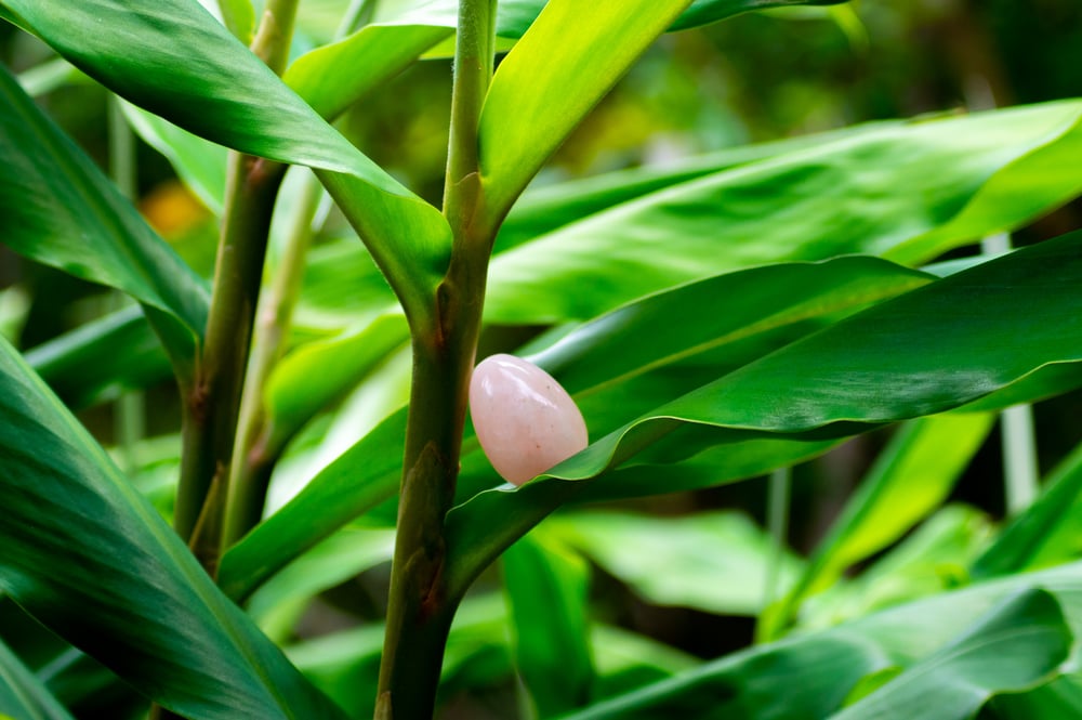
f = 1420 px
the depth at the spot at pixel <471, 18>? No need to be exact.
About 0.42 m

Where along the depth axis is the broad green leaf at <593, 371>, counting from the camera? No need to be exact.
About 0.49 m

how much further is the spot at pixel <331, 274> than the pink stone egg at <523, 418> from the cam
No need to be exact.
About 0.23 m

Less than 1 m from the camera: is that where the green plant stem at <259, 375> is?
Yep

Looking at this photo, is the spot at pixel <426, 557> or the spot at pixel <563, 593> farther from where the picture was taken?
The spot at pixel <563, 593>

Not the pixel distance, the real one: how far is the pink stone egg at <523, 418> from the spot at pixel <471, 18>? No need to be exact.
About 0.12 m

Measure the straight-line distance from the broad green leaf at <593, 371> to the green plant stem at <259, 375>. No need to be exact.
About 0.15 m

